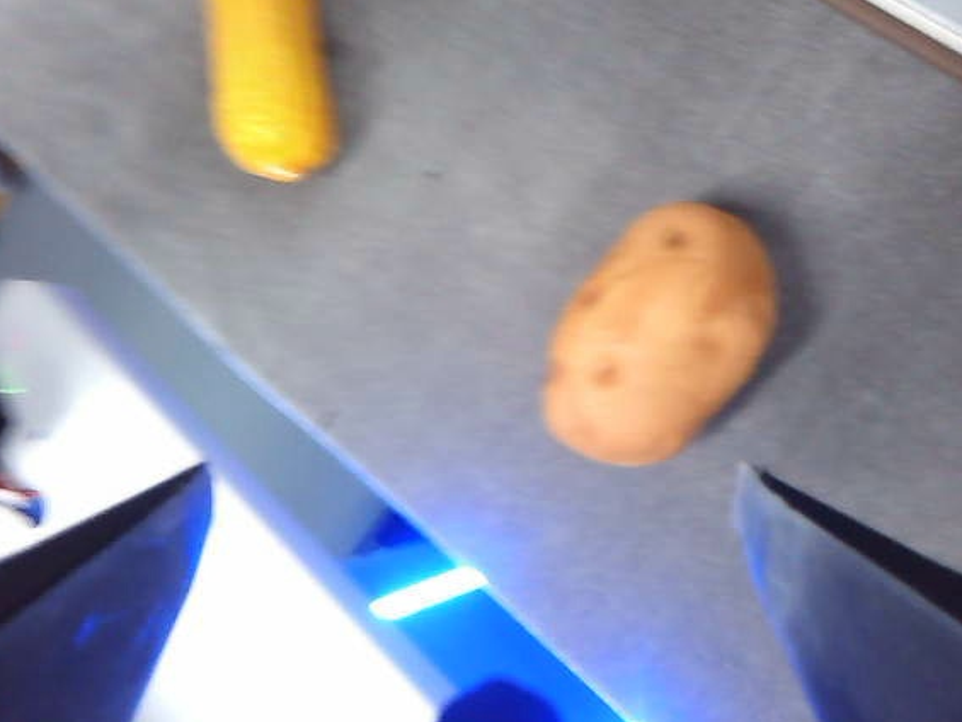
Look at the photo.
To reach the yellow corn cob from the image centre, should the gripper move away from or towards the image's left edge?
Answer:
Towards
After flipping this image so left swaps with right, is the potato on the right or left?
Answer:
Left
Listing the yellow corn cob and the potato by position from left to right, someone accidentally reversed the order. Which ended up first, the potato or the yellow corn cob?
Answer:
The potato
